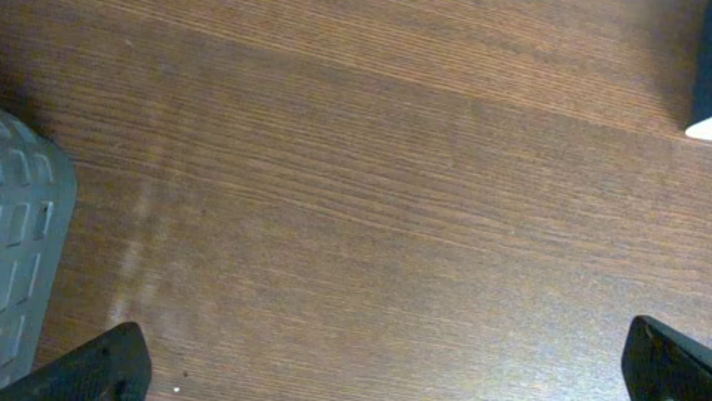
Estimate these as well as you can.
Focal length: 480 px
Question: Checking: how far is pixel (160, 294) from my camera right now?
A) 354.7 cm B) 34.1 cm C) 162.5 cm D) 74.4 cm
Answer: B

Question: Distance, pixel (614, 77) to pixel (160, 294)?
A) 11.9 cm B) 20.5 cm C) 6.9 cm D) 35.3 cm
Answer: D

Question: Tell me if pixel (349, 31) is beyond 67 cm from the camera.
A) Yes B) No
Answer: B

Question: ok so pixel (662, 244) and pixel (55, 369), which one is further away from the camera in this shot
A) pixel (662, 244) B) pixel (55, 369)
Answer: A

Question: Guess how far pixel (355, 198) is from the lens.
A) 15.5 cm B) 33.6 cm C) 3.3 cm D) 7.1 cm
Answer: B

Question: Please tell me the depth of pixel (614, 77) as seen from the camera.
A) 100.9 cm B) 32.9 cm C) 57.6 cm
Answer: B

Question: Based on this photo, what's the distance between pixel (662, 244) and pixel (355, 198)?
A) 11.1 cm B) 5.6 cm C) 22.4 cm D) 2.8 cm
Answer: C

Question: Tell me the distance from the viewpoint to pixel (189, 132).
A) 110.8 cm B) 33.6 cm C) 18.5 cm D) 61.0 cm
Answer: B

